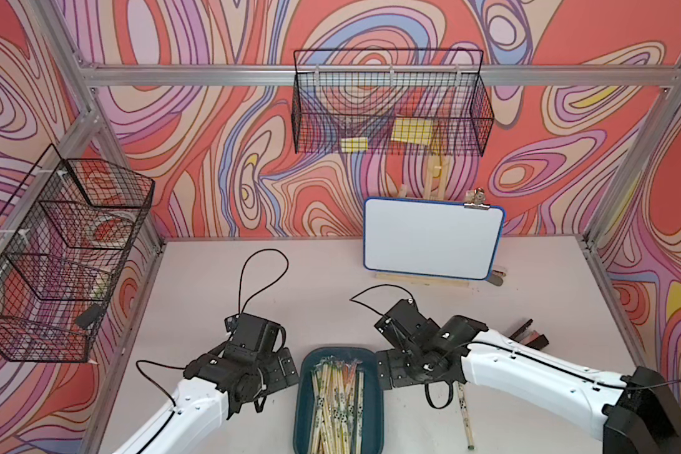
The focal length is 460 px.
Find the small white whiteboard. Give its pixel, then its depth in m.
(440, 238), 0.999 m
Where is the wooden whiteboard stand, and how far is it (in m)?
(435, 178), 0.936 m
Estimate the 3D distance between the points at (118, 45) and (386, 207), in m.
0.61
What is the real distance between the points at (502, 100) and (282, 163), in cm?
51.5
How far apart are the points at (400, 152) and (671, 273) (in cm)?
63.7
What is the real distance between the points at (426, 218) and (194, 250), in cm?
63.8
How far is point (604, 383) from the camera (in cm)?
48.5
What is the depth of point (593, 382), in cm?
48.9
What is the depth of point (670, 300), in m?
0.97
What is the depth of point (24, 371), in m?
0.79
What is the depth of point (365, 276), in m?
1.11
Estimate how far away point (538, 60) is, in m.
0.92
